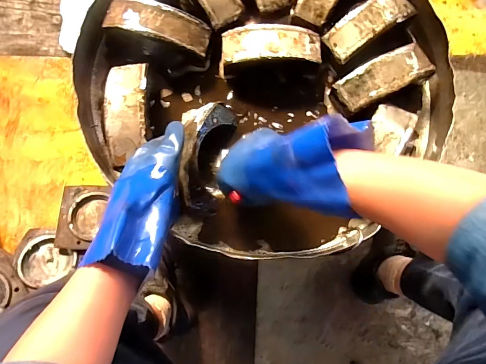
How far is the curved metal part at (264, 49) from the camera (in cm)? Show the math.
Endpoints: (221, 54), (320, 38)
Real size ≈ 16.8 cm
Size in pixels = sqrt((320 - 221)^2 + (54 - 38)^2) = 100 px
Focal length ≈ 330 px
Depth = focal length * real size / size in pixels = 330 * 16.8 / 100 = 55.4 cm
